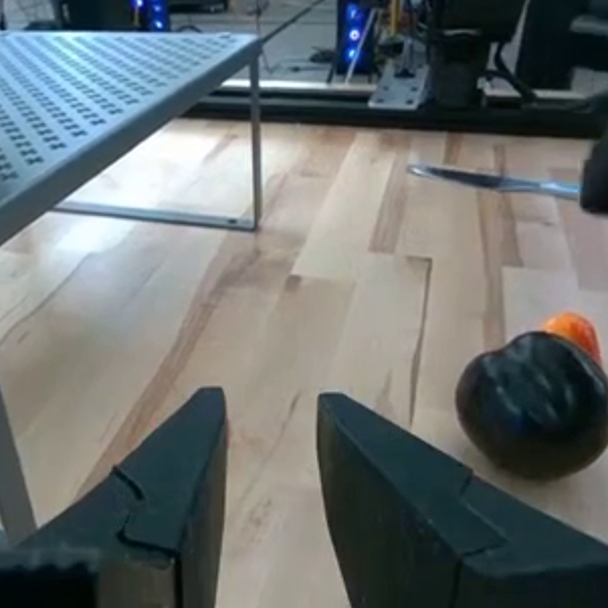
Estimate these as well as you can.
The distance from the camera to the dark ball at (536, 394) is 24.6 centimeters.
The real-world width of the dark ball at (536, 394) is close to 5.5 centimeters.
